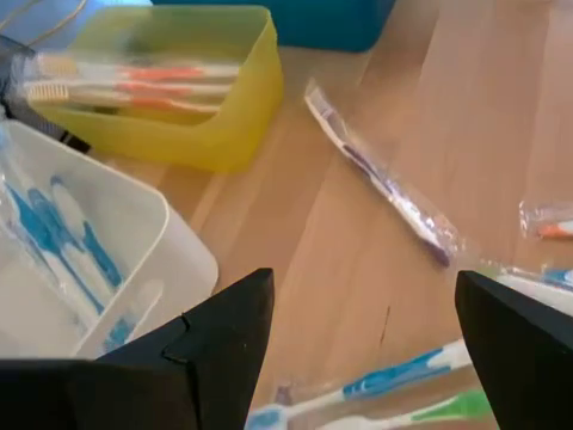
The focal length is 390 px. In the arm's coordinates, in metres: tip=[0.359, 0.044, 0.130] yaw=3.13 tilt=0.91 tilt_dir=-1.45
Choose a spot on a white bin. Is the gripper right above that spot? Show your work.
White bin: pixel (122, 250)
Where the gripper would land: (386, 368)
Offset right in the image ≈ -0.196 m
Offset up in the image ≈ 0.095 m
Image right, in the arm's axes = (cos(yaw), sin(yaw)) = (cos(3.13), sin(3.13)) = (-1.000, 0.012)
Image up, in the arm's axes = (-sin(yaw), cos(yaw)) = (-0.012, -1.000)
Move = offset right * image right + offset up * image up = -0.196 * (-1.000, 0.012) + 0.095 * (-0.012, -1.000) = (0.195, -0.097) m
New position = tip + move = (0.359, 0.044) + (0.195, -0.097) = (0.554, -0.053) m
Length of the move = sqrt(0.195^2 + (-0.097)^2) = 0.218 m
Lined up (within 0.02 m)? 0.218 >= 0.02, so no
